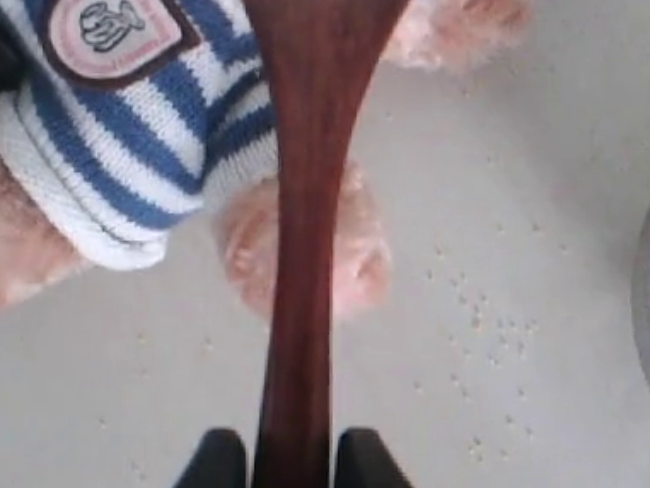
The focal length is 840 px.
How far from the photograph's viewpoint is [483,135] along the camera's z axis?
1.017 feet

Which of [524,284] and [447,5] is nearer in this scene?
[447,5]

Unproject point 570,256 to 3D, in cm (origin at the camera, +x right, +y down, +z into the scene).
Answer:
(8.7, 0.5, 30.3)

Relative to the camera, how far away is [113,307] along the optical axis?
0.314m

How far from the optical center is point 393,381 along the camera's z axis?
0.303 metres

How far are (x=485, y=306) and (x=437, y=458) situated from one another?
0.186ft

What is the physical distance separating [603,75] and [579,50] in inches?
0.50

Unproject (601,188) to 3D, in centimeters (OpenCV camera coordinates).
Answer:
(9.8, -2.0, 30.5)

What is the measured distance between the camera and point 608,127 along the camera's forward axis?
1.007ft

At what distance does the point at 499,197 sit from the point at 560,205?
2.2 cm

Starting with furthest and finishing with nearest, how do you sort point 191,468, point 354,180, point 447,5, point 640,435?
point 640,435
point 447,5
point 354,180
point 191,468

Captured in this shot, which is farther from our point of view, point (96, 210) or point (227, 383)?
point (227, 383)

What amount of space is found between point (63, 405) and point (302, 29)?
233 mm

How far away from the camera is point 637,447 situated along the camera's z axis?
0.969 feet

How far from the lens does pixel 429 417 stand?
0.988 feet

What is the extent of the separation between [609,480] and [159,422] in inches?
6.34

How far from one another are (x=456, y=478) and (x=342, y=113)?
0.211 meters

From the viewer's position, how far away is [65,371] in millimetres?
313

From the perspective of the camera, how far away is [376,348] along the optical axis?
305 millimetres

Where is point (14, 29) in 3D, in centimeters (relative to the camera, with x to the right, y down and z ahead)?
(-8.5, -5.9, 23.1)

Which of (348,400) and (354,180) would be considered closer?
(354,180)

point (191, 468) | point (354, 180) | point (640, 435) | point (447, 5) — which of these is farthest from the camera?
point (640, 435)

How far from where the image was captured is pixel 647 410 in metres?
0.296
